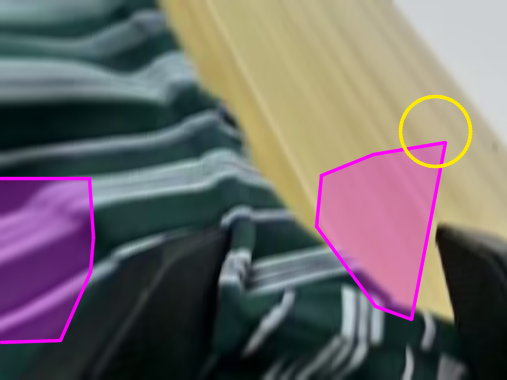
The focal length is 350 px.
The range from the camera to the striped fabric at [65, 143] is 11.2 centimetres.
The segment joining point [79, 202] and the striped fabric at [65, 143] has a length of 2.1 centimetres.
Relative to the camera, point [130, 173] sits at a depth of 11.0 centimetres.
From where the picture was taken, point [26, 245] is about 9.3 centimetres away.
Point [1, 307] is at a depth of 9.0 centimetres.
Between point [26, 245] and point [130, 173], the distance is 3.2 centimetres.
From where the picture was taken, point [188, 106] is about 13.0 centimetres away.
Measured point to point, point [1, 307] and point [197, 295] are 5.0 centimetres apart.
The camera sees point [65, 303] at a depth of 9.1 centimetres.
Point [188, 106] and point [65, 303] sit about 7.3 centimetres from each other.
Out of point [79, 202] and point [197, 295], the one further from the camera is point [79, 202].
